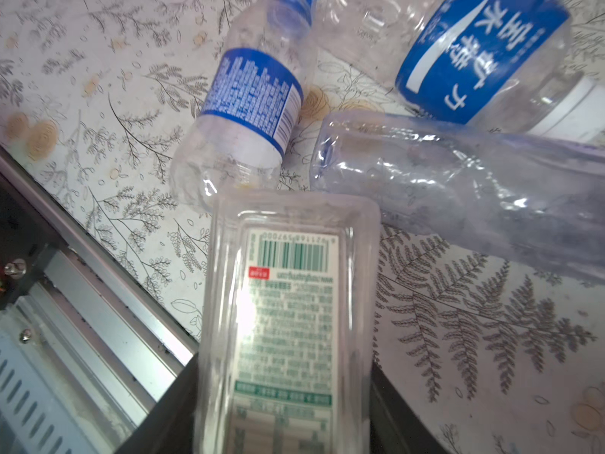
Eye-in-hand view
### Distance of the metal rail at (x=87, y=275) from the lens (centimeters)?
19.3 cm

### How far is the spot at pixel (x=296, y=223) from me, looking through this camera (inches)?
3.0 in

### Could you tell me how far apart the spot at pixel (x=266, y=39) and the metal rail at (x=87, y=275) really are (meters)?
0.212 m

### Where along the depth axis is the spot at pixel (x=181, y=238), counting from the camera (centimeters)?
18.8 cm

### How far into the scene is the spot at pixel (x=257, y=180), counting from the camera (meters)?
0.145 m

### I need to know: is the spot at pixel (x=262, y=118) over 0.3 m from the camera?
no

